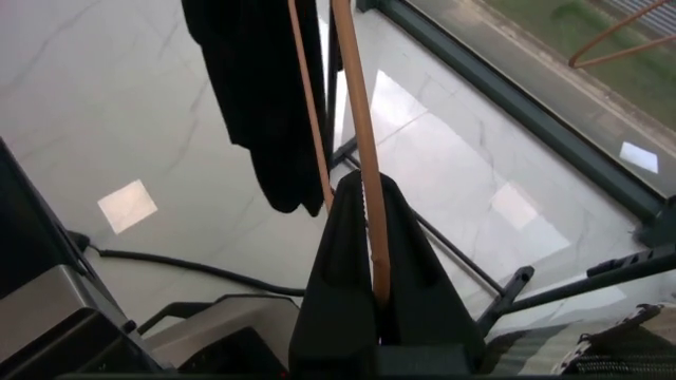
**Quick one: depth of the spot at pixel (583, 58)? Tell me briefly.**
Maybe 114.4cm.

**dist the spot at pixel (55, 349) to the spot at pixel (583, 58)? Tell me briefly.**
148.8cm or so.

**What's the spatial distance between the spot at pixel (95, 359) and the spot at pixel (96, 349)? Tell me briefly.**
Straight line: 0.8cm.

**Camera-to-spot at pixel (95, 359) range? Tell me briefly.**
Close to 28.3cm.

**Compute the depth of the spot at pixel (55, 349) in camera coordinates. Tell me briefly.**
27.4cm.

**Tell me the distance from the camera to the spot at pixel (96, 349). Tell me briefly.**
28.5cm or so.

